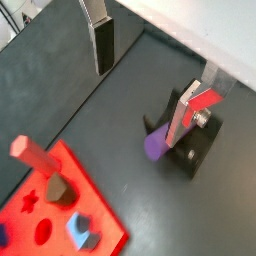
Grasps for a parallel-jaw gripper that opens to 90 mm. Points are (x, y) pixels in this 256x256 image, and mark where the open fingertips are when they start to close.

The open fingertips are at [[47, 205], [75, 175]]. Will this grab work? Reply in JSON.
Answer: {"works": true}

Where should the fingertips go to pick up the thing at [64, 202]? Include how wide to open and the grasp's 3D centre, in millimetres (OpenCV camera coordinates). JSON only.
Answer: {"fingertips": [[48, 208], [77, 177]], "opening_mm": 71, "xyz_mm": [-122, 94, 306]}

